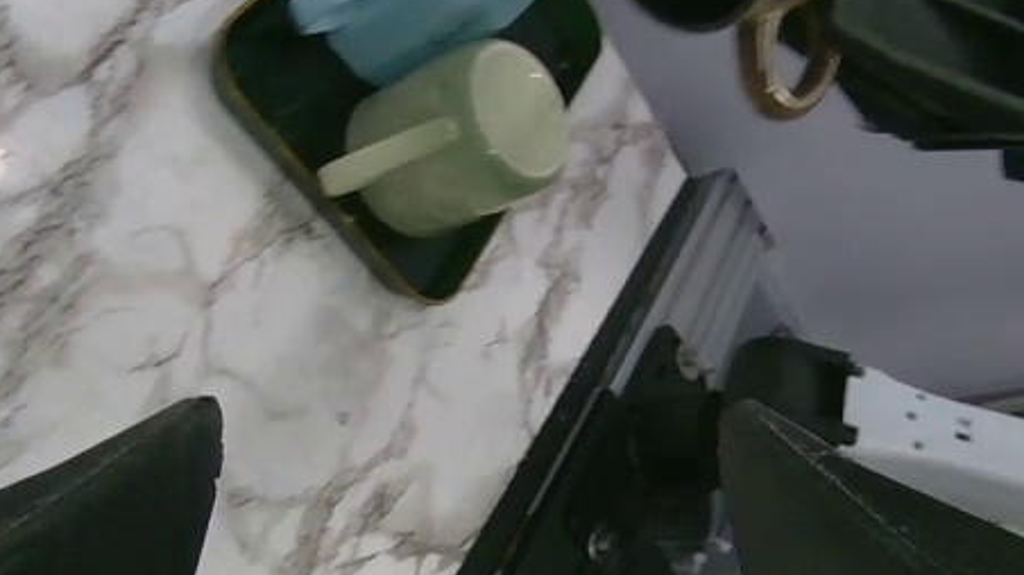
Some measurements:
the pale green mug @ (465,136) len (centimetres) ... 11.7
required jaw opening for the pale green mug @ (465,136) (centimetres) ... 8.0
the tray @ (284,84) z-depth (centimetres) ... 45.3
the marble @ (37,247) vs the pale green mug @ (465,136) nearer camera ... marble
